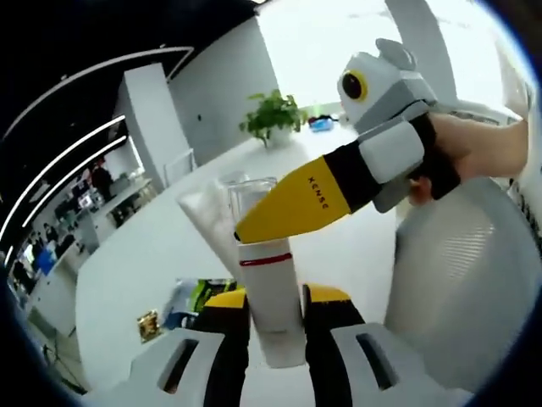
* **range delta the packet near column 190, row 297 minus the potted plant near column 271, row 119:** -62.2 cm
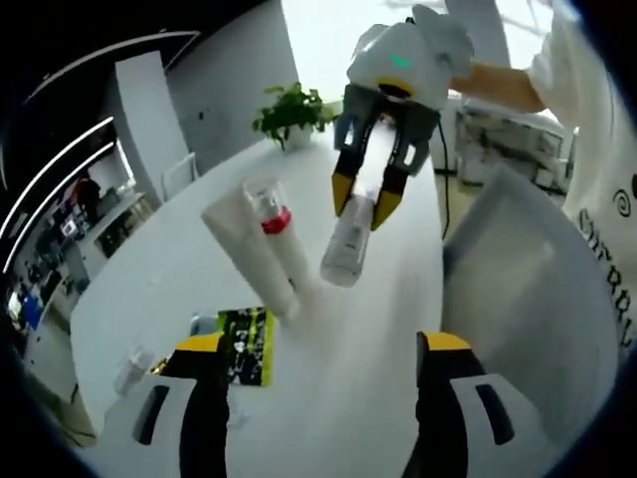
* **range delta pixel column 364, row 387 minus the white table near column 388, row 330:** -4.8 cm
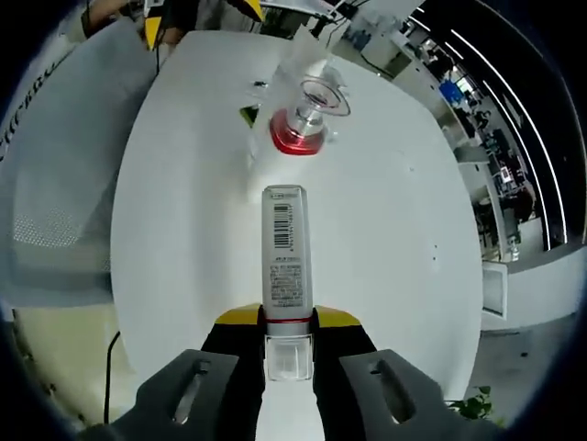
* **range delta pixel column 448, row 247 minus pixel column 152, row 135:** 19.5 cm
